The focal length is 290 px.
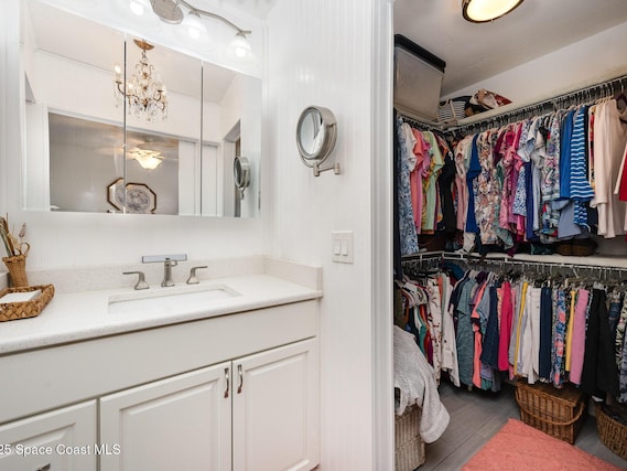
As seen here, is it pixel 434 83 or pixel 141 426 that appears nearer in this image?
pixel 141 426

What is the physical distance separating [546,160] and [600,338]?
979 mm

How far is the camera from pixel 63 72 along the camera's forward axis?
1.28 metres

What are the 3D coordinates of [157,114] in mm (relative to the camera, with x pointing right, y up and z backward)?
(-795, 618, -1487)

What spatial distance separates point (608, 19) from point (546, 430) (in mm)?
2462

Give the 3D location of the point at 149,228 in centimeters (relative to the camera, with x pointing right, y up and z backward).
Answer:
(-84, 3, -150)

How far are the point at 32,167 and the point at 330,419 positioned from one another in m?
1.67

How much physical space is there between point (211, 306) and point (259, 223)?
2.65 ft

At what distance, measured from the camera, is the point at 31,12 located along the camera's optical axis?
1242mm

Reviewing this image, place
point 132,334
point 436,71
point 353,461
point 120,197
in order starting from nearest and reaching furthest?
point 132,334 < point 353,461 < point 120,197 < point 436,71

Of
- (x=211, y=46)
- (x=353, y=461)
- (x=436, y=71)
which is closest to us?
(x=353, y=461)

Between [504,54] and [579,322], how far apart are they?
1.83 metres

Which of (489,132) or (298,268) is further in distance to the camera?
(489,132)

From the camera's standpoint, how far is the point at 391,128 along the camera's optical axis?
1.10 meters

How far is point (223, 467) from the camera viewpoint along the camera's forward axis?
110 cm

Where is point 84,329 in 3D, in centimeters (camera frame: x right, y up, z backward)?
(-67, -27, -86)

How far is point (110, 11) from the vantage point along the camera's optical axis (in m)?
1.41

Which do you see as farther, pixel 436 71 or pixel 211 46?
pixel 436 71

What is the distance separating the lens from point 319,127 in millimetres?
1231

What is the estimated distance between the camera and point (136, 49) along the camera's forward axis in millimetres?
1434

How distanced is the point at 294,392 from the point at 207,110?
1507 millimetres

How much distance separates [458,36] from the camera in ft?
5.98

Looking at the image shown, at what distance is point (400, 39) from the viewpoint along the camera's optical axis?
1.78 meters
